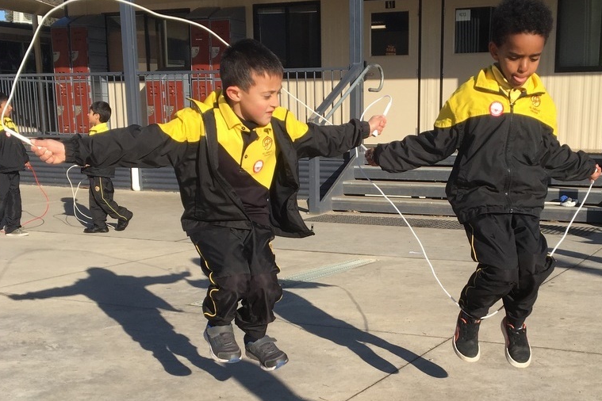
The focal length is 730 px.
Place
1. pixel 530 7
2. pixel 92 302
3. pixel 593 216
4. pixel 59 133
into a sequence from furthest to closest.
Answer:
1. pixel 59 133
2. pixel 593 216
3. pixel 92 302
4. pixel 530 7

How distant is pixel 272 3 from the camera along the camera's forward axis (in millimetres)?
14032

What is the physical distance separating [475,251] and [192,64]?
11.8 meters

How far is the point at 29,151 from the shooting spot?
1423cm

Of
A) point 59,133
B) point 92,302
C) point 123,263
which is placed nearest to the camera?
point 92,302

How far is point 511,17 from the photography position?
366cm

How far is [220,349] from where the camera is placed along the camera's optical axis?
3686 mm

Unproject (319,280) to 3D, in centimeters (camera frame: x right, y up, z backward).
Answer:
(16, -72, -654)

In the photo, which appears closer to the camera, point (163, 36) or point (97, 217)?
point (97, 217)

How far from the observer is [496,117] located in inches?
147

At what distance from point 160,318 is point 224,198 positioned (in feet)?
6.76

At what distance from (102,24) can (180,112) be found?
13.1m

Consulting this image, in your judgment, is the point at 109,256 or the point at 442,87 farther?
the point at 442,87

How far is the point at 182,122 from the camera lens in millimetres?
3622

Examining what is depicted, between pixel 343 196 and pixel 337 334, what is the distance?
5845 millimetres

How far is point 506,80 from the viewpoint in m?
3.78

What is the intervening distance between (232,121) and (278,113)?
32cm

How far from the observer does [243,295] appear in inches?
147

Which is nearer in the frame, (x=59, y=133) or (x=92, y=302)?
(x=92, y=302)

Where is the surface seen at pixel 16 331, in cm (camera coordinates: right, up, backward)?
(-201, -93, -513)

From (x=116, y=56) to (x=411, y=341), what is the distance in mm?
12975

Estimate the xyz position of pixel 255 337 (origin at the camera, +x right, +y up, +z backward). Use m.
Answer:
(-0.24, -0.72, -3.84)

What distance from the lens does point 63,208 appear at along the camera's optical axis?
1142 cm
